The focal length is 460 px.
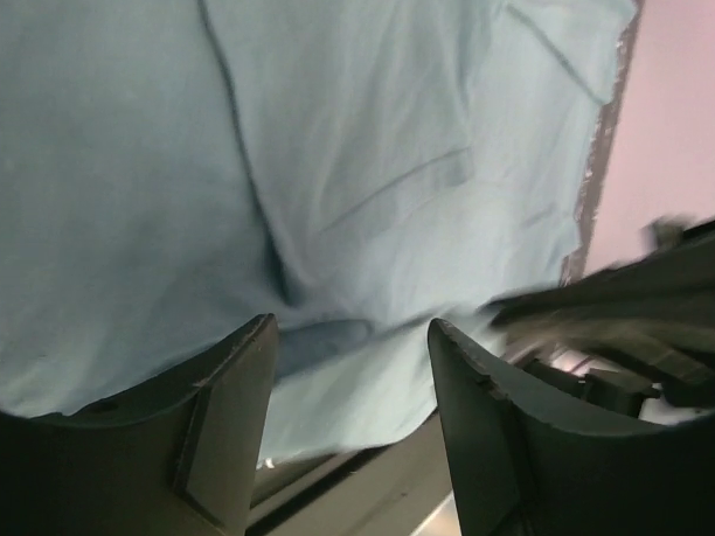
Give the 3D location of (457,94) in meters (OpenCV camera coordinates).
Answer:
(0.065, -0.114, 0.297)

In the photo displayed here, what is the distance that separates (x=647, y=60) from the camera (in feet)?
2.339

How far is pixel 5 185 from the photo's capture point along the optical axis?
127mm

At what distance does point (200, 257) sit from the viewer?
0.600ft

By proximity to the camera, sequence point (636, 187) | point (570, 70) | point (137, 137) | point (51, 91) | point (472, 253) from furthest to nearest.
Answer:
point (636, 187) > point (570, 70) > point (472, 253) > point (137, 137) > point (51, 91)

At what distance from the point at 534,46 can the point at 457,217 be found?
0.547 ft

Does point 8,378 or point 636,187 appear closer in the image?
point 8,378

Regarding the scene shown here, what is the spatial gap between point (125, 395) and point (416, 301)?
0.859 ft

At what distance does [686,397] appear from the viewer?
16.7 cm

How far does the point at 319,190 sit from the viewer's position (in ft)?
0.735

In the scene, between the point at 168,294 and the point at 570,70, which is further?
the point at 570,70

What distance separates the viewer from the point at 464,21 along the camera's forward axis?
0.914ft

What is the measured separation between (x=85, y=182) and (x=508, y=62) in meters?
0.316

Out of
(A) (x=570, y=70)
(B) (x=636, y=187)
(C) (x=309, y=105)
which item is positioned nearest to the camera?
(C) (x=309, y=105)

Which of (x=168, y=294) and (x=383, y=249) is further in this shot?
(x=383, y=249)

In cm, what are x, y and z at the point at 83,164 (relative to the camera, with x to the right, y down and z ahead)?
(-8.6, -3.3, 14.1)

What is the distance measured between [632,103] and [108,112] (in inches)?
32.23

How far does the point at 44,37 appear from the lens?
0.127m

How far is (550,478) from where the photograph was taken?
2.36 inches

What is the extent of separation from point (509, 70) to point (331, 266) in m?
0.227

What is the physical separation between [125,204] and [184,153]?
0.028 m

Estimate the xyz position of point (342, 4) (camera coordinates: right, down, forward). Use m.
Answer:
(-0.007, -0.120, 0.205)

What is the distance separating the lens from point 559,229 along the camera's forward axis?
575mm
